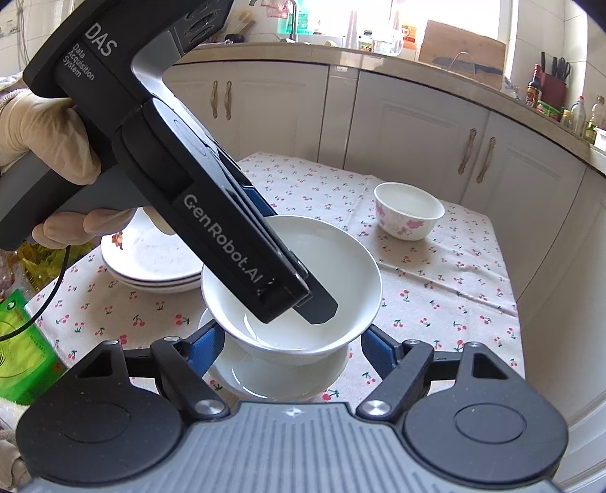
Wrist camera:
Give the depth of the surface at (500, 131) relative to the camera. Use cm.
~54.5 cm.
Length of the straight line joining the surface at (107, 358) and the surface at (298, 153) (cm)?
~86.5 cm.
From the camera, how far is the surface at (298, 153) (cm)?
~85.2 cm.
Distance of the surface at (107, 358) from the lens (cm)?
~7.3 cm.
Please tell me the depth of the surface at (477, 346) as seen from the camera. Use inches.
~3.2 in.
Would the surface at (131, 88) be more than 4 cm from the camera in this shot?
Yes.
